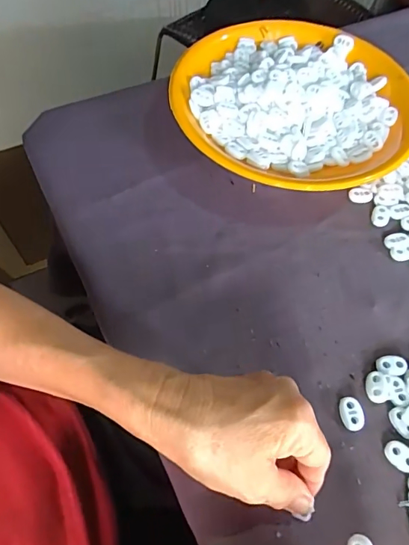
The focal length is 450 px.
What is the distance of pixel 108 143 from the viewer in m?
0.439

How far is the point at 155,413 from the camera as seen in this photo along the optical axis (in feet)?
0.764

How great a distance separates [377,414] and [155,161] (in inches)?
11.40

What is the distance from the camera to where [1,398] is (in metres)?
0.312

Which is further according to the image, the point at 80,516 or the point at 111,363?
the point at 80,516

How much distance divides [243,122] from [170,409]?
0.297 meters

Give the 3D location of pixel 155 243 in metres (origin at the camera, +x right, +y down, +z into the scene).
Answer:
(-0.042, -0.025, 0.380)

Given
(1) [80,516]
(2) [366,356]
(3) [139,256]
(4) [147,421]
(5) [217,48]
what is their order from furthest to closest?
(5) [217,48] > (3) [139,256] > (2) [366,356] > (1) [80,516] > (4) [147,421]

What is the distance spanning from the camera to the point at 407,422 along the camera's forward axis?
1.003ft

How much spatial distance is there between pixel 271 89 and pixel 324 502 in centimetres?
36.3

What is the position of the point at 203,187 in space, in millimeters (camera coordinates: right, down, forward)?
(-1, -80, 414)

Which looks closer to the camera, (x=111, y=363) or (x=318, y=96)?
(x=111, y=363)

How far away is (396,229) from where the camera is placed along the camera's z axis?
396mm

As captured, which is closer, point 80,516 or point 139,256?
point 80,516

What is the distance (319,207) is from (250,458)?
258 millimetres

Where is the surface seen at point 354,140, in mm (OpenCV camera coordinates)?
(147, -129, 430)

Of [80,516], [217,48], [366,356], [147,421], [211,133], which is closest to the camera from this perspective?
[147,421]

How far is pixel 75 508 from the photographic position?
0.299 metres

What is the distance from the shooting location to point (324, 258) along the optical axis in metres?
0.383

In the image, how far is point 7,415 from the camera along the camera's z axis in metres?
0.307

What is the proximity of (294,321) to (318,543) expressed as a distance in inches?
5.84

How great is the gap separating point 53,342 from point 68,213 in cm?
16.4

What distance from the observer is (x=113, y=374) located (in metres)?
0.245
